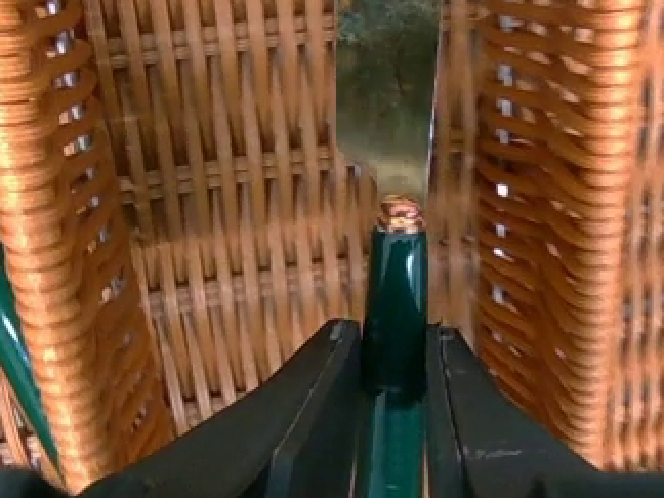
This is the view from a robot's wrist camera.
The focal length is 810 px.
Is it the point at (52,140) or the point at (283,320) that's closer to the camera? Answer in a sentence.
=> Of the point at (52,140) and the point at (283,320), the lower depth value goes to the point at (52,140).
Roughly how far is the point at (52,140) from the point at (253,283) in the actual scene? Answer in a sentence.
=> Taking depth into account, the point at (52,140) and the point at (253,283) are 0.072 metres apart.
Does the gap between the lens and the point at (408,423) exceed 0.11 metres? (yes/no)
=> yes
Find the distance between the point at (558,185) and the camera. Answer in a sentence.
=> In this image, the depth of the point at (558,185) is roughly 0.142 metres.
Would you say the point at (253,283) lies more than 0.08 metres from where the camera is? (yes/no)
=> yes
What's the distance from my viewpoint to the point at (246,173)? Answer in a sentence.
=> The camera is separated from the point at (246,173) by 0.167 metres.
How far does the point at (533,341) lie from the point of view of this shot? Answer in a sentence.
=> The scene depth at the point at (533,341) is 0.162 metres.
